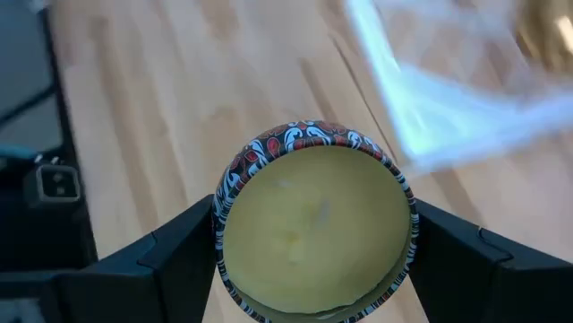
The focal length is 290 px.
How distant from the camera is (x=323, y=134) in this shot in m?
0.08

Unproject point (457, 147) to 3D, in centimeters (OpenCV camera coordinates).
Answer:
(7.7, -0.6, 13.0)

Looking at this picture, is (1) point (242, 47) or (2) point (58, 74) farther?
(2) point (58, 74)

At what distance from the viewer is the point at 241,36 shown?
0.35 metres

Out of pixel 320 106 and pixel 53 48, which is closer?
pixel 320 106

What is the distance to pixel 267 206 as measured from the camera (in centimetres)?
8.7

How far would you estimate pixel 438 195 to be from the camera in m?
0.27

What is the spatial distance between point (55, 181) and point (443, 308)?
1.371 feet

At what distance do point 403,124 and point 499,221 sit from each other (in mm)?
182

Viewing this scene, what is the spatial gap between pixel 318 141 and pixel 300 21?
0.976ft

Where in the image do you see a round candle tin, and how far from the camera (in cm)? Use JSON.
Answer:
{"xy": [314, 222], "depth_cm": 9.1}

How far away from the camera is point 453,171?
0.26m

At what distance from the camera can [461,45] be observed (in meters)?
0.28

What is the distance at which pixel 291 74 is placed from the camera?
32.5cm

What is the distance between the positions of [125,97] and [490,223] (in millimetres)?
435

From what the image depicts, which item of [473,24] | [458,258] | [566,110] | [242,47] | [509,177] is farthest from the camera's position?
[242,47]

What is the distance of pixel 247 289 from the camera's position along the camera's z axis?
0.09 metres

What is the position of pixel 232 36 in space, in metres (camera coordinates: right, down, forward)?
(-0.063, -0.152, 0.356)
